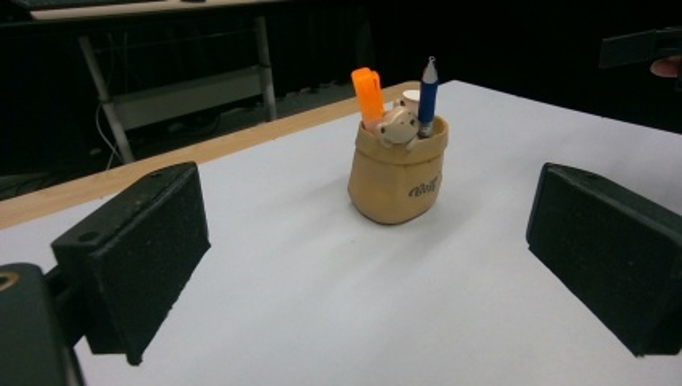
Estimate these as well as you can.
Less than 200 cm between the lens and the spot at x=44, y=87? yes
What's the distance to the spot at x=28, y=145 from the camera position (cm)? About 141.9 cm.
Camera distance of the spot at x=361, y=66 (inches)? Somewhere near 62.5 in.
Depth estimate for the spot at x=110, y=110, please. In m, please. I'd say 1.418 m.
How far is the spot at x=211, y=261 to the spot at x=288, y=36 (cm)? 232.6 cm or so.
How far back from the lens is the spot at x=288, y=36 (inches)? Close to 90.9 in.
